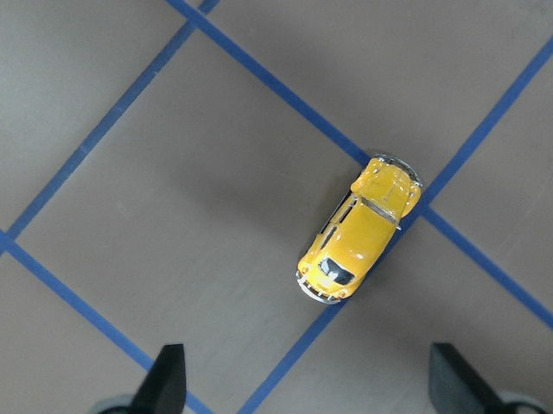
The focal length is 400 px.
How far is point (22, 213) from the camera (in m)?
0.326
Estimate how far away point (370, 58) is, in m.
0.330
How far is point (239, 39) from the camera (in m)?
0.329
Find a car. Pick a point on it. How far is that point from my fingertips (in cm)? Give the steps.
Where the fingertips would meet: pixel (309, 351), depth ≈ 16.0 cm
Car: pixel (356, 235), depth ≈ 28.7 cm
Ahead = object depth − fingertip depth = 28.7 − 16.0 = 12.7 cm
Right of the fingertips ≈ 4.3 cm
Down from the fingertips ≈ -3.8 cm
Straight-line distance = √(ahead² + right² + down²) = √(12.7² + 4.3² + (-3.8)²) = 13.9 cm
